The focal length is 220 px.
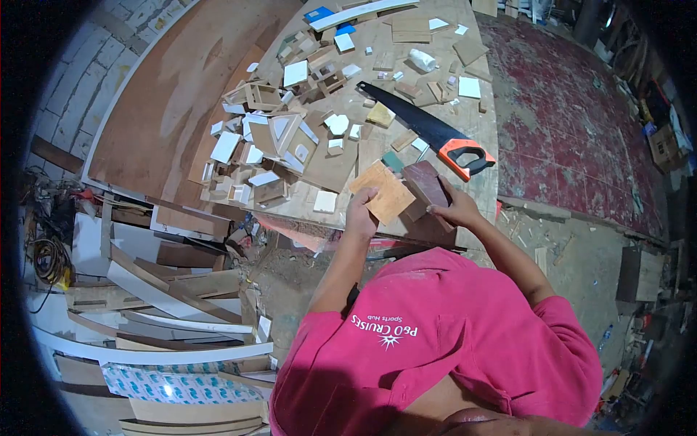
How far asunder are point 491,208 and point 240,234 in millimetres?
1660

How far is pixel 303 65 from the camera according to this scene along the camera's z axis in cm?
69.1

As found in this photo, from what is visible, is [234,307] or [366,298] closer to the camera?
[366,298]

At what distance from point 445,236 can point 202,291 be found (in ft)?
5.044

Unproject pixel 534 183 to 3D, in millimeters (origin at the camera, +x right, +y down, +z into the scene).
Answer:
(1088, -264, 1074)

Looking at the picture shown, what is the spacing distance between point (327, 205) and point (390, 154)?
24.3 centimetres

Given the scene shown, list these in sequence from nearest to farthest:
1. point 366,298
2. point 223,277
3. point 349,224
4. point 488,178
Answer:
1. point 366,298
2. point 349,224
3. point 488,178
4. point 223,277

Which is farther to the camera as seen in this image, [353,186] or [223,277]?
[223,277]

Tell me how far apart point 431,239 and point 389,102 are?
0.476 m

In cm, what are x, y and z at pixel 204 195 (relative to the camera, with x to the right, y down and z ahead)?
(-70.6, -13.7, 82.3)

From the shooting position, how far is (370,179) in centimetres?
40.6

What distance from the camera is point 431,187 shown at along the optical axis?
1.697 ft

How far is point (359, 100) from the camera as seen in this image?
0.710 meters

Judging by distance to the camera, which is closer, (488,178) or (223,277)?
(488,178)

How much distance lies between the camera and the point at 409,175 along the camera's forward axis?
529 mm

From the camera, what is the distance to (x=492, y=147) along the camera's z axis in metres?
0.594

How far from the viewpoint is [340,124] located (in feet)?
2.137

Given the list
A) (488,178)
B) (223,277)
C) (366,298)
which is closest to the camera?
(366,298)

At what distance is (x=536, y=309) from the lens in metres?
0.245

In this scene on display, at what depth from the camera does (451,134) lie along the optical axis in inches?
24.61

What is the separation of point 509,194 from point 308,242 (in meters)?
1.143

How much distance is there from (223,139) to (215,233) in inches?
40.18

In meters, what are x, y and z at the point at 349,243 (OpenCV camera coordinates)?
(-0.021, 0.033, 0.408)
